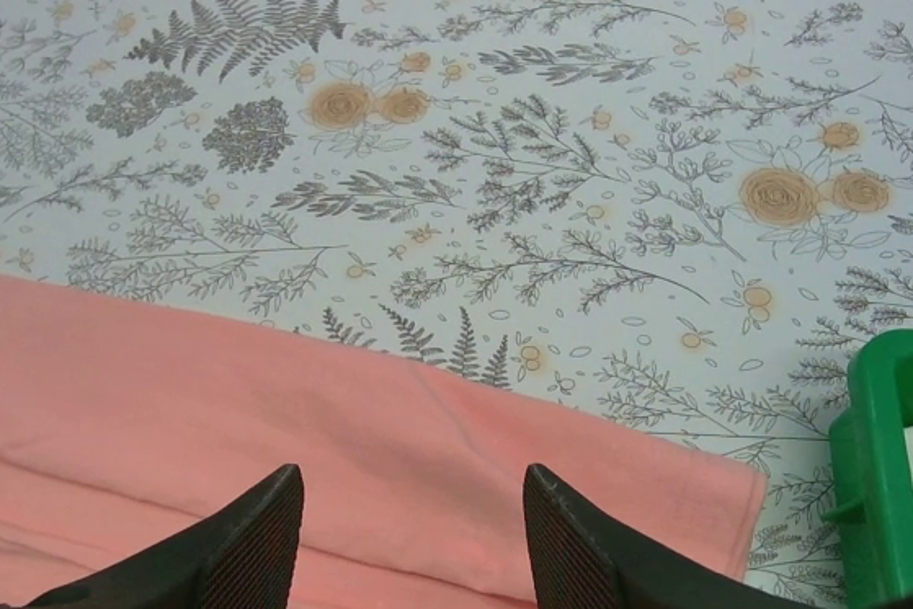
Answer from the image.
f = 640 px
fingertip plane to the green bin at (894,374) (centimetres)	7
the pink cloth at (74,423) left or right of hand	left
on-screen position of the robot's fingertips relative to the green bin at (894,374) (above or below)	below
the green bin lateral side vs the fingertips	right
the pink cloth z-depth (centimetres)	32
